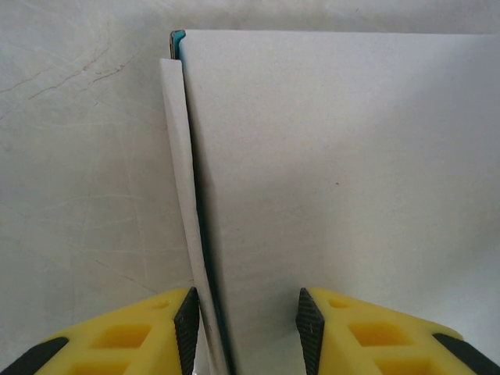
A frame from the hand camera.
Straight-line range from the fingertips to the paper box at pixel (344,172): 0.055 m.
